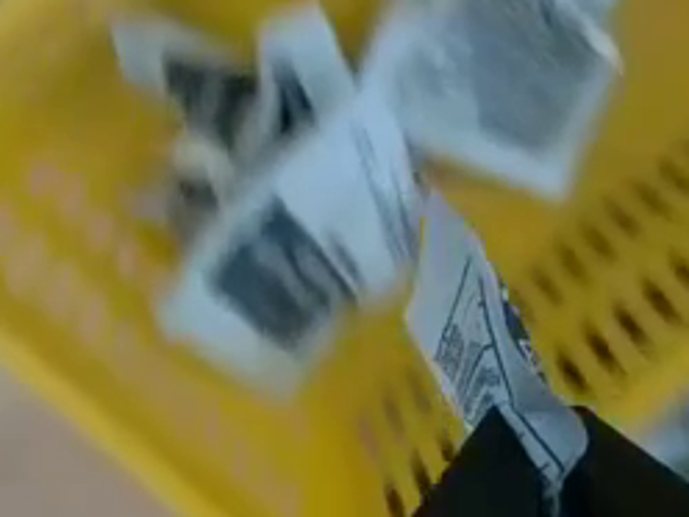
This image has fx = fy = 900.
Measured horizontally, which is nearer the right border of the photo: the small silvery packet located at (493, 54) or the white packet located at (304, 254)?
1. the small silvery packet
2. the white packet
1
From the camera's view, which of the two is not the leftmost: the white packet located at (304, 254) or the small silvery packet located at (493, 54)?
1. the white packet
2. the small silvery packet
2
Ranked by vertical place in the image, with rank 1 nearest the top edge, which of the small silvery packet located at (493, 54) or the white packet located at (304, 254) has the lower-numbered rank?
1. the white packet
2. the small silvery packet
2
